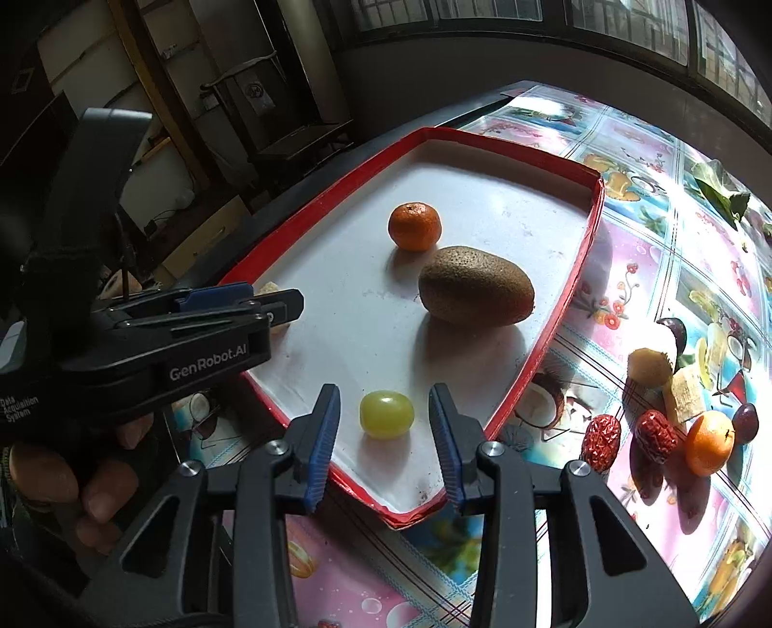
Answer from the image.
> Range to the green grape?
roughly 12.7 cm
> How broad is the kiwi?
roughly 3.9 cm
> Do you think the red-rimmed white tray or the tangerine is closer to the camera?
the red-rimmed white tray
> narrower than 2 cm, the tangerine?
no
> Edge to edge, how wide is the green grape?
roughly 2.6 cm
